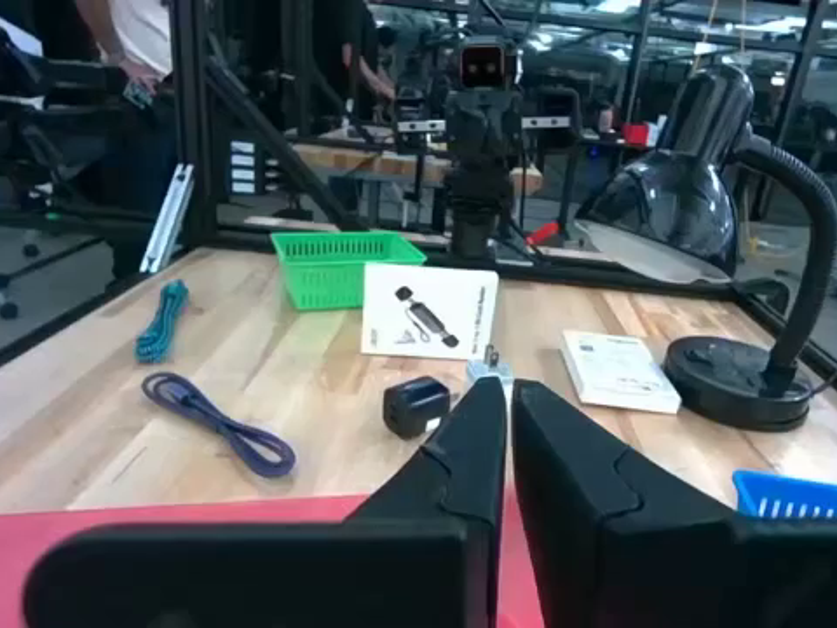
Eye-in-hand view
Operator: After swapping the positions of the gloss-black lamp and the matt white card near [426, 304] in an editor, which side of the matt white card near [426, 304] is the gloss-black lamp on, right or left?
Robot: left
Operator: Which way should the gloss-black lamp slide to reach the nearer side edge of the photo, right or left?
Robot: right
